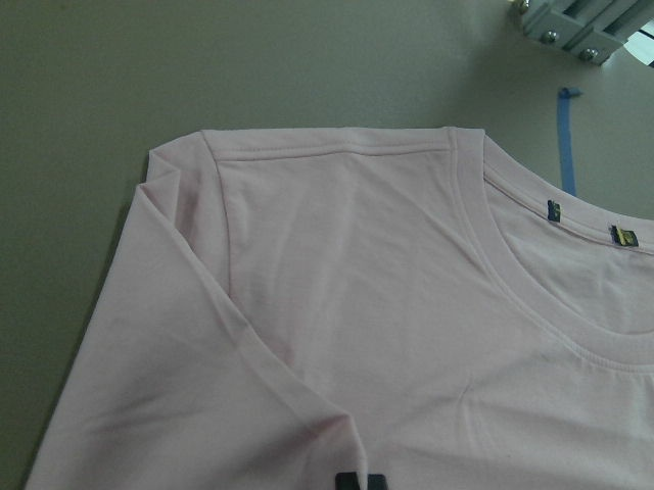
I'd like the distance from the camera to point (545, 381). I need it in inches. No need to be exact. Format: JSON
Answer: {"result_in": 9}
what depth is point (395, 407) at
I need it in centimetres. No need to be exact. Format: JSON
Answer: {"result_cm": 20}
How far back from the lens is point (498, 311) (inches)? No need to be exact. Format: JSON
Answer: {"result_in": 9}
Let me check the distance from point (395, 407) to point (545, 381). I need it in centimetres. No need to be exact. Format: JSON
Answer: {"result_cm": 8}
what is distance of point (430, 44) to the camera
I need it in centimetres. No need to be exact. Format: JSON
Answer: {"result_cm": 28}
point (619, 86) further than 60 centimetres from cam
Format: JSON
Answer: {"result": false}
